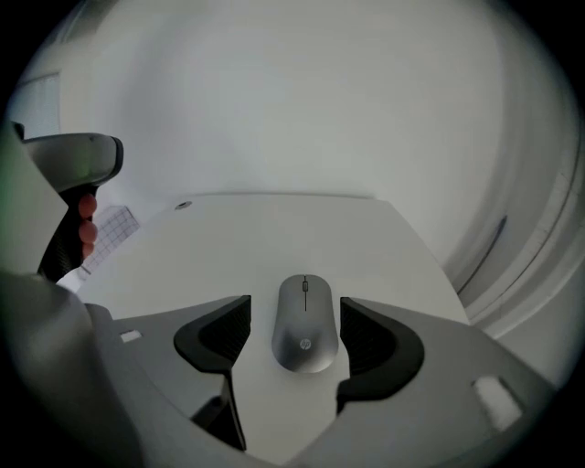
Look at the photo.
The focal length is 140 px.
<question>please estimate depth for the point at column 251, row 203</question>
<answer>roughly 41.7 centimetres</answer>
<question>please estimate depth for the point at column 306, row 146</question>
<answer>roughly 38.8 centimetres</answer>
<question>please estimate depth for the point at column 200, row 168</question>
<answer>roughly 47.5 centimetres</answer>
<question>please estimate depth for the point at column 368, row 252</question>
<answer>roughly 25.8 centimetres</answer>
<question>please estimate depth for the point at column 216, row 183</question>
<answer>roughly 50.8 centimetres</answer>
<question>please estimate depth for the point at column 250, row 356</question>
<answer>roughly 13.2 centimetres</answer>
